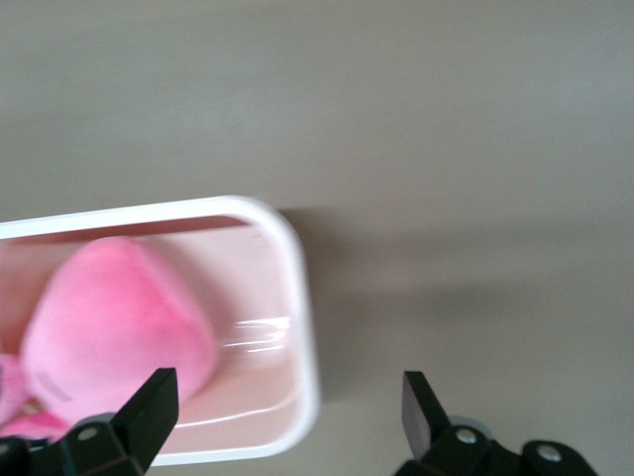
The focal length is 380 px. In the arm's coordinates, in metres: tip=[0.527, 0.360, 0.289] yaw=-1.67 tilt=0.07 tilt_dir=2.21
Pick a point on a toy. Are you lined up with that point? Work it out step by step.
Toy: at (117, 317)
Where the gripper would land: (321, 249)
Gap right in the image ≈ -0.177 m
Gap up in the image ≈ -0.037 m
Image right, in the arm's axes = (cos(yaw), sin(yaw)) = (cos(-1.67), sin(-1.67)) = (-0.099, -0.995)
Image up, in the arm's axes = (-sin(yaw), cos(yaw)) = (0.995, -0.099)
Move = gap right × image right + gap up × image up = -0.177 × (-0.099, -0.995) + (-0.037) × (0.995, -0.099) = (-0.019, 0.180) m
Target = tip + move = (0.527, 0.360) + (-0.019, 0.180) = (0.508, 0.540) m
Distance to move = √((-0.019)² + 0.180²) = 0.181 m
Lined up (within 0.02 m)? 0.181 ≥ 0.02, so no
